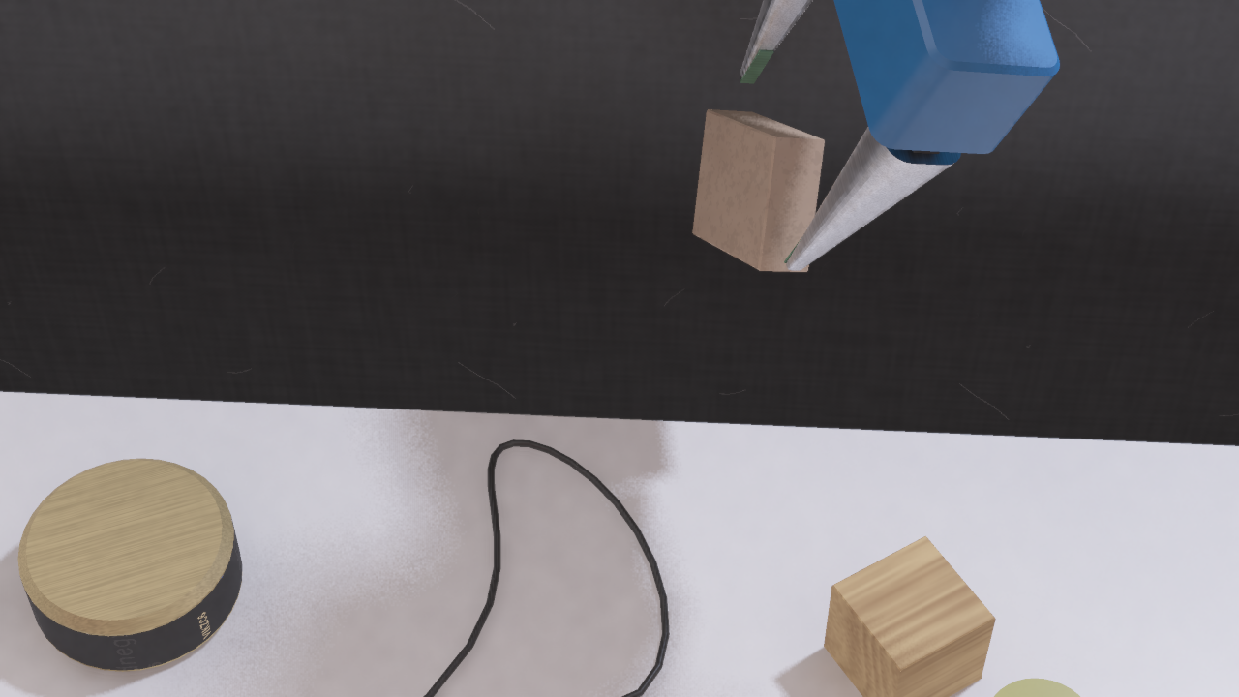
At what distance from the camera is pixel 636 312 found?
1.07 metres

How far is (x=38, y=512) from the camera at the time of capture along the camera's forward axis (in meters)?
0.87

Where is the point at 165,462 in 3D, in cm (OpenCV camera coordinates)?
(-18.6, 4.7, 89.0)

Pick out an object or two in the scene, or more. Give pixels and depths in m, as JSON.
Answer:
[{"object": "box", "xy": [756, 187], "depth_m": 0.859}]

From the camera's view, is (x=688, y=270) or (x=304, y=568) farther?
(x=688, y=270)

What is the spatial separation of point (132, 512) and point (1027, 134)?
417 mm

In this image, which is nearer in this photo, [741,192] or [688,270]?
[741,192]

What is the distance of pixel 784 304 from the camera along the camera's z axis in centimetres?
105.5

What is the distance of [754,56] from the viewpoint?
34.66 inches

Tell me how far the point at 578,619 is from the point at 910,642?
14.0cm

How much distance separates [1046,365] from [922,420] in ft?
0.24

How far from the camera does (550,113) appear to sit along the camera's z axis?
965mm

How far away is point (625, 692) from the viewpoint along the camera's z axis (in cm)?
85.8

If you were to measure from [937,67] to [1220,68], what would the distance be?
0.27 metres

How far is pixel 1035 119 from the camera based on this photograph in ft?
3.12

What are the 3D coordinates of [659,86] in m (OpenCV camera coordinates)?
(0.018, -0.114, 0.949)

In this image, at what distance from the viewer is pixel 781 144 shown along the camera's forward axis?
2.775 feet

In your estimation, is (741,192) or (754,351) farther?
(754,351)
